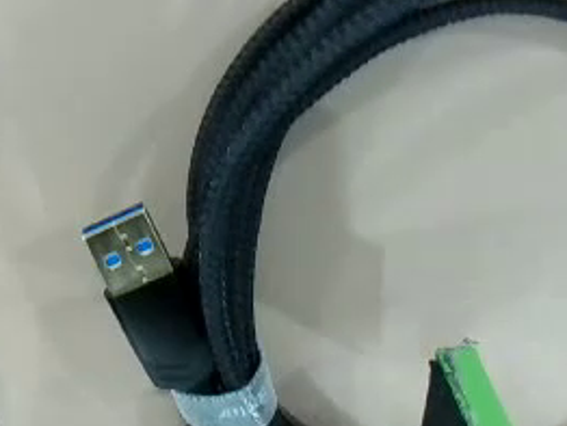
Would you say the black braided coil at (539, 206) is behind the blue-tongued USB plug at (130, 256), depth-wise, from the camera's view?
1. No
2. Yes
2
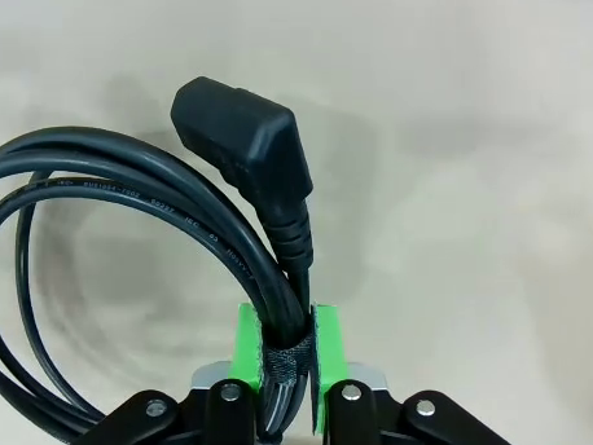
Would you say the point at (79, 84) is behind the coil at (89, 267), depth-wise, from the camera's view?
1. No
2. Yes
1
